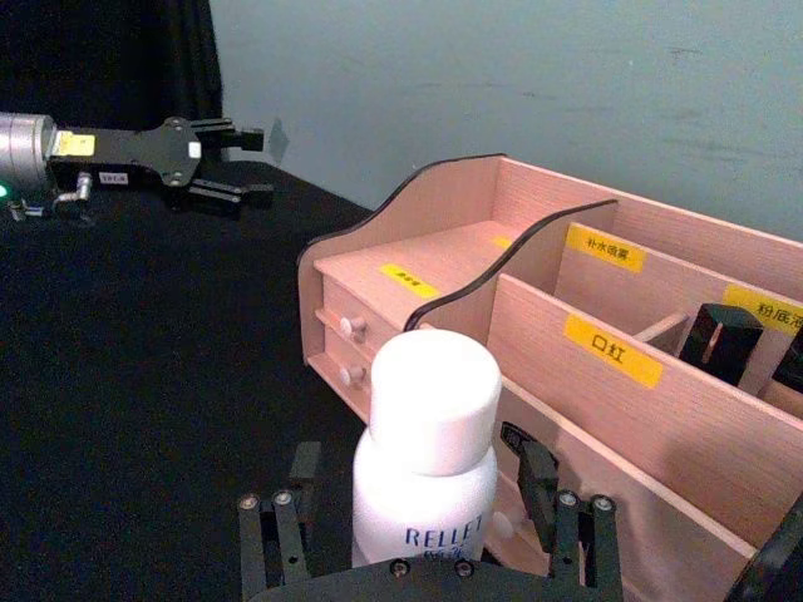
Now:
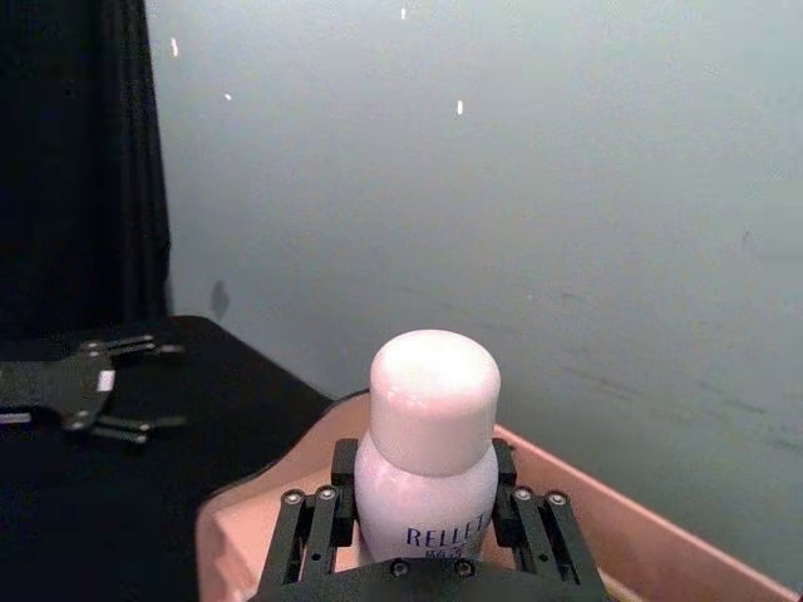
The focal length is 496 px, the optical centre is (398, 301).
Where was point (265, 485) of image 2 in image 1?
[359, 244]
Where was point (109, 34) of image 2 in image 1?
out of view
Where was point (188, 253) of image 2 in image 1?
[241, 97]
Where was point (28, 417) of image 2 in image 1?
[125, 178]
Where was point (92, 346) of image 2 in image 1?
[176, 122]
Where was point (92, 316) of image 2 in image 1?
hidden
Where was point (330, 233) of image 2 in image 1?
[398, 38]
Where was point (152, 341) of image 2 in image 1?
[231, 124]
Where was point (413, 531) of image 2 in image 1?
moved
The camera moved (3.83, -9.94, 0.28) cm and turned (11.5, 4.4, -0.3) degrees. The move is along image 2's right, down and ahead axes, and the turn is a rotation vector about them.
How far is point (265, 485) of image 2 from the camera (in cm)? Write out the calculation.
Match in image 1: (359, 244)
Lens distortion: small
Corrected for the turn = (359, 244) rotated by (-11.5, -4.4, 0.3) degrees = (320, 344)
Disparity in y = 344 − 485 = -141 px
Pixels from centre = 344 − 301 = 43 px
Depth = (focal length × move down − pixels from centre × move ahead) ÷ disparity = (496 × (-9.94) − 43 × 0.28) ÷ (-141) = (-4930.24 − 12.04) ÷ (-141) = -4942.28 ÷ (-141) = 35.1 cm
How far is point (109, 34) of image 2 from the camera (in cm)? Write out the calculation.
Match in image 1: out of view, so can't triangulate
Depth ≈ 83.2 cm
